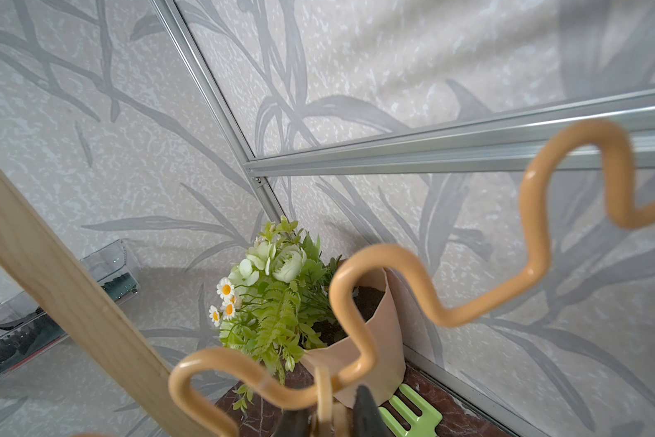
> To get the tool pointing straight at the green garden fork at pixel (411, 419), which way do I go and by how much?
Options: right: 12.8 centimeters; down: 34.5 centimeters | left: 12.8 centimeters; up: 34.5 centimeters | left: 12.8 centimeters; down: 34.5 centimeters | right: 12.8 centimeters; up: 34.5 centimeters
right: 12.8 centimeters; down: 34.5 centimeters
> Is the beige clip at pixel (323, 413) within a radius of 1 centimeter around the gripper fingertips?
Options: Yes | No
No
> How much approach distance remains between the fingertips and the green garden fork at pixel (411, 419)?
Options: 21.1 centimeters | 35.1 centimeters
21.1 centimeters
